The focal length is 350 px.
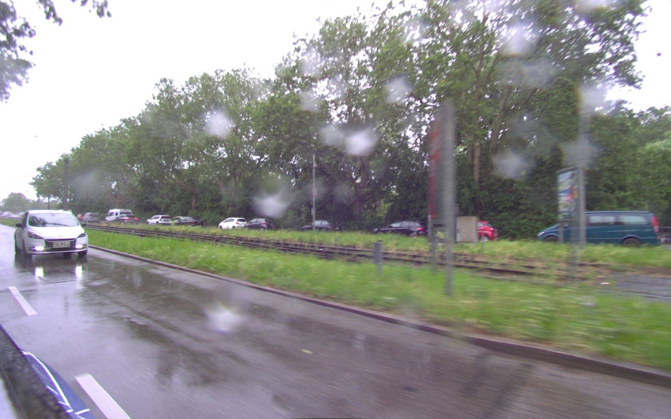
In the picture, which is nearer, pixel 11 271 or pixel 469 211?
pixel 11 271

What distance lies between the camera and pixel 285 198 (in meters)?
41.2

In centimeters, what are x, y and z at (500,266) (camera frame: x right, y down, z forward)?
(608, 204, 1243)

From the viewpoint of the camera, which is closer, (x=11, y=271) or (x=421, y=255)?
(x=11, y=271)

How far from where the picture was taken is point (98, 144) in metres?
66.3

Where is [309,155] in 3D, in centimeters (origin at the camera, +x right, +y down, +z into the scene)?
(-165, -409, 2794)

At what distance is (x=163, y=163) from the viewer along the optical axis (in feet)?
185

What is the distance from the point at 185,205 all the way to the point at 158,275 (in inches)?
1786

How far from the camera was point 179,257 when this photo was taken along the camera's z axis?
11134 mm

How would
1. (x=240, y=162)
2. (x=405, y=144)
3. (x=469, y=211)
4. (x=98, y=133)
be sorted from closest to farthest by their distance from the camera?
(x=469, y=211) < (x=405, y=144) < (x=240, y=162) < (x=98, y=133)

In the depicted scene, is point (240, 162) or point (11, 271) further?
point (240, 162)

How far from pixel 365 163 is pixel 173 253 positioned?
25748 millimetres

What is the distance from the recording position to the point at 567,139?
77.9 feet

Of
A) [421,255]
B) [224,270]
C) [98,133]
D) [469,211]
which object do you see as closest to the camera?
[224,270]

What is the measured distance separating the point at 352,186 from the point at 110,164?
48.8m

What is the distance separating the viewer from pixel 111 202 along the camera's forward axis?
76040 mm

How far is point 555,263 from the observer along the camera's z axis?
1173 centimetres

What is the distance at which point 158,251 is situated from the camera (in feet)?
41.8

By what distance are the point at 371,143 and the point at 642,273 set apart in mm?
26422

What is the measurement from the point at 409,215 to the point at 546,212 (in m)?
10.2

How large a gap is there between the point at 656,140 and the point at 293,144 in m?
65.3

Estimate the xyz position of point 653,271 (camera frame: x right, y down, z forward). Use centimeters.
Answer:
(931, 178, 1003)

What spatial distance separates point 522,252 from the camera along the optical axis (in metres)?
13.0
